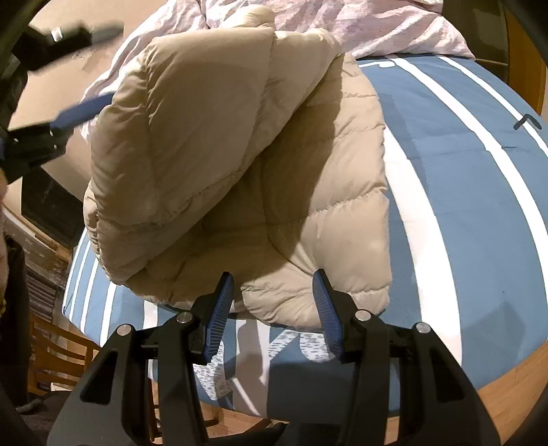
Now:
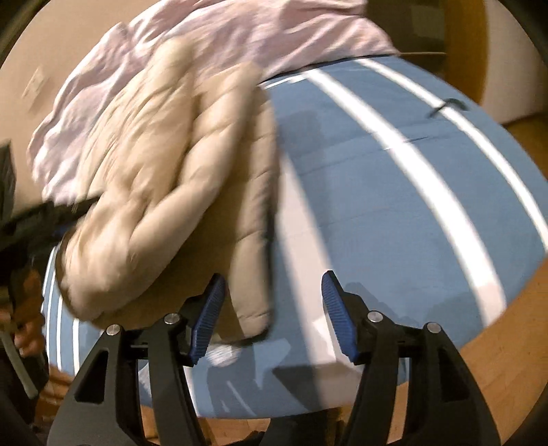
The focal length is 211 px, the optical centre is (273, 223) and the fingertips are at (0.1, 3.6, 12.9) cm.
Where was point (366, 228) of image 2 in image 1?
[474, 223]
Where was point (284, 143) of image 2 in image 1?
[386, 121]
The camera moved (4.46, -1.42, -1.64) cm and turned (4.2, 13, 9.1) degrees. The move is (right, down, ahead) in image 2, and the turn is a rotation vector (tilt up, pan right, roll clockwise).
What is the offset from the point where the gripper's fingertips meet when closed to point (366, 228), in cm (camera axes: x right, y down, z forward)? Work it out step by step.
Match in image 1: (474, 223)
Lens distortion: too large to triangulate
Depth ≈ 13.9 cm
Right of the camera ≈ 6.6 cm
Down from the camera ≈ 0.3 cm
From the fingertips = (right, down, depth) - fingertips = (6.6, 0.3, 13.9) - (0.1, 3.6, 12.9) = (6.5, -3.3, 1.0) cm
Between the fingers? no
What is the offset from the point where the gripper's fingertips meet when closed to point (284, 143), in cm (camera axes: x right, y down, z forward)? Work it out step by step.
Match in image 1: (386, 121)
Lens distortion: too large to triangulate
Depth ≈ 21.9 cm
Right of the camera ≈ 1.2 cm
Down from the camera ≈ -8.7 cm
From the fingertips = (right, down, depth) - fingertips = (1.2, -8.7, 21.9) - (0.1, 3.6, 12.9) = (1.1, -12.3, 9.0) cm
Between the fingers? no
